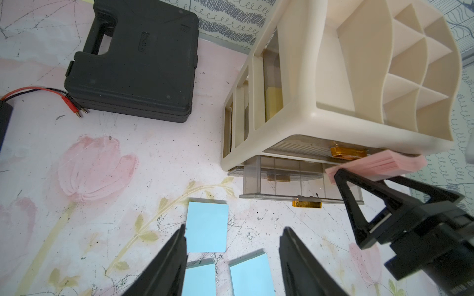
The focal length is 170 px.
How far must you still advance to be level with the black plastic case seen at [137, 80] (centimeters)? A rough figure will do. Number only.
23
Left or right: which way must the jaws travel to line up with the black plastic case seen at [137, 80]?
left
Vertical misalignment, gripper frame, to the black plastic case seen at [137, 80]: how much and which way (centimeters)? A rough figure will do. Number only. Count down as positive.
-5
